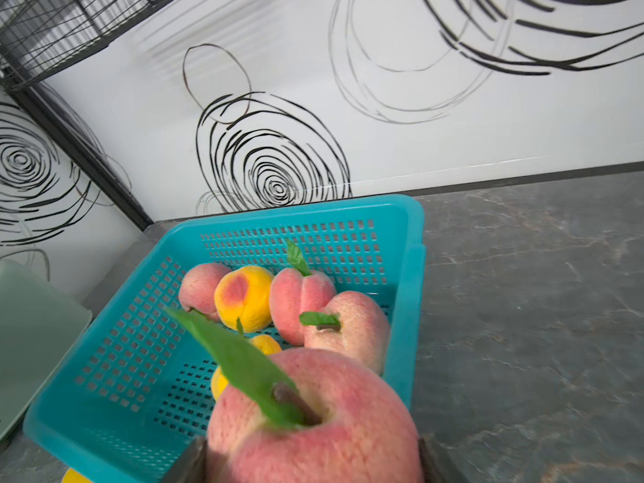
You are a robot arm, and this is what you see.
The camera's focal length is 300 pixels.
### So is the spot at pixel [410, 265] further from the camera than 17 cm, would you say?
Yes.

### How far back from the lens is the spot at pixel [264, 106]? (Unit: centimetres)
~48.5 cm.

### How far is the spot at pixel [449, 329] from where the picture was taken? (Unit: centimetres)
~29.6 cm.

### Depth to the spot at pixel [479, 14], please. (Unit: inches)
~13.1 in.

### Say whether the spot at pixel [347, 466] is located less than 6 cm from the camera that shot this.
No.

